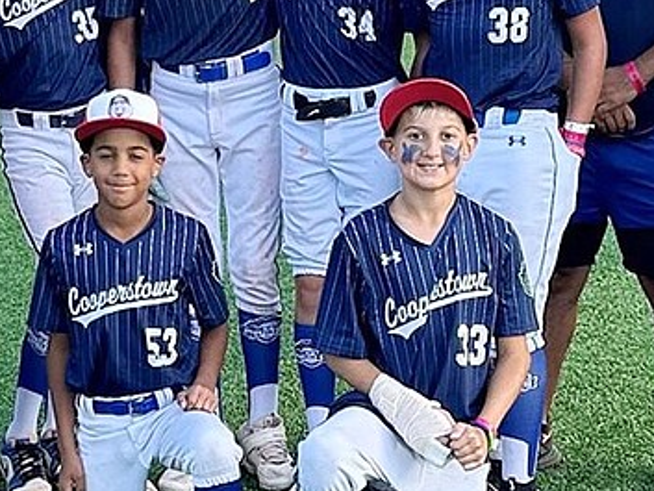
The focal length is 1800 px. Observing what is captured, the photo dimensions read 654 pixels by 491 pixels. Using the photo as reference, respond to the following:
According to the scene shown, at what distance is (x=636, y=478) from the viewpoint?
511 centimetres

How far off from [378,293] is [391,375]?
20 cm

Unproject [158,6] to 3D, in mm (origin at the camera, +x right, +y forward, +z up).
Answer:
(-480, 5085, 679)

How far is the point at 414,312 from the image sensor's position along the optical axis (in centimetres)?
424

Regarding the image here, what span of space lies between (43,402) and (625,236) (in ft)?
5.67

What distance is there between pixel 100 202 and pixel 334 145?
77 cm

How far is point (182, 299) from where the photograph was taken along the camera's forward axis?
4450mm

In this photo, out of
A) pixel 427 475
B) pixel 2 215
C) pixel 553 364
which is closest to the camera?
pixel 427 475

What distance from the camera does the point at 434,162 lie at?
4176 millimetres

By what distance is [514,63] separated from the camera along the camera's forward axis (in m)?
4.70

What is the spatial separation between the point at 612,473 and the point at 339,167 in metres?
1.18

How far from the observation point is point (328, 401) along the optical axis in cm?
487

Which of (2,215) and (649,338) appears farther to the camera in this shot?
(2,215)

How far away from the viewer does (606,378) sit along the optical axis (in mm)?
6030

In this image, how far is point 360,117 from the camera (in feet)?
16.2

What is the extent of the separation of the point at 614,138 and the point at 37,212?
1629 mm

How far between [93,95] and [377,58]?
32.0 inches

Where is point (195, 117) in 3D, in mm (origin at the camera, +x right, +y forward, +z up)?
(-373, 5085, 362)

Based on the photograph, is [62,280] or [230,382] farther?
[230,382]

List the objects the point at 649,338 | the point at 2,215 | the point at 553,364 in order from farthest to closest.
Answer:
the point at 2,215 → the point at 649,338 → the point at 553,364

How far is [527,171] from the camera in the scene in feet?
15.4

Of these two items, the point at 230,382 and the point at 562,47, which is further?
the point at 230,382

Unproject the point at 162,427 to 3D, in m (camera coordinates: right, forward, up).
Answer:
(-0.40, 4.33, -0.43)
